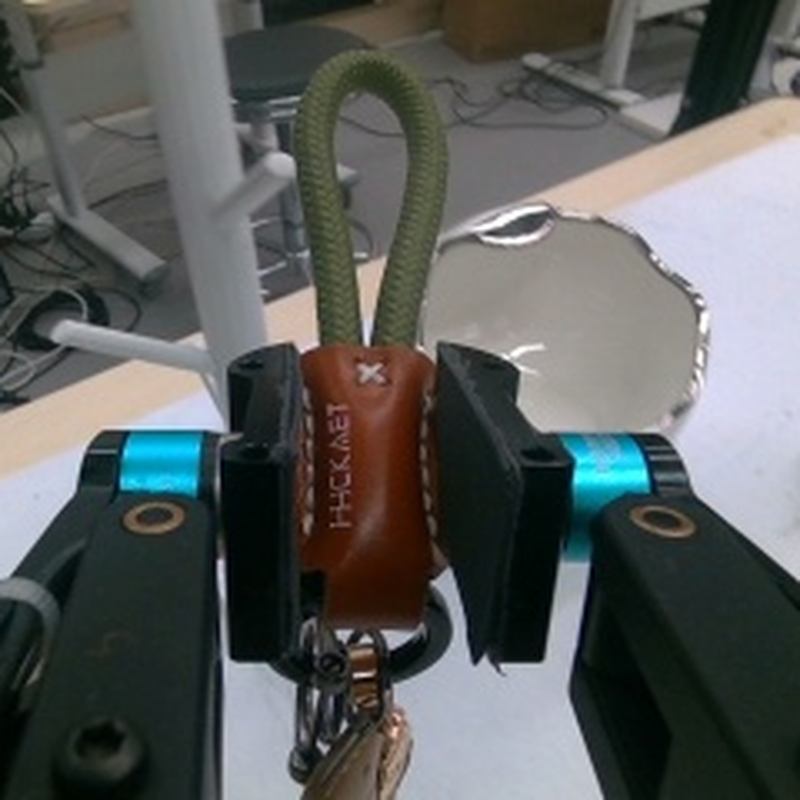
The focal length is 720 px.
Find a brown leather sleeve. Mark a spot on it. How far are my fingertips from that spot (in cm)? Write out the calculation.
Where the fingertips would meet: pixel (369, 440), depth ≈ 11.2 cm
Brown leather sleeve: pixel (365, 491), depth ≈ 10.0 cm
Forward = object depth − fingertip depth = 10.0 − 11.2 = -1.2 cm
Right of the fingertips ≈ -0.2 cm
Down from the fingertips ≈ 0.6 cm
Straight-line distance = √(forward² + right² + down²) = √((-1.2)² + (-0.2)² + 0.6²) = 1.4 cm
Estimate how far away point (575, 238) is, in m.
0.331
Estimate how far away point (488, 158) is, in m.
2.032
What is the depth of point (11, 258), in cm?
173.3
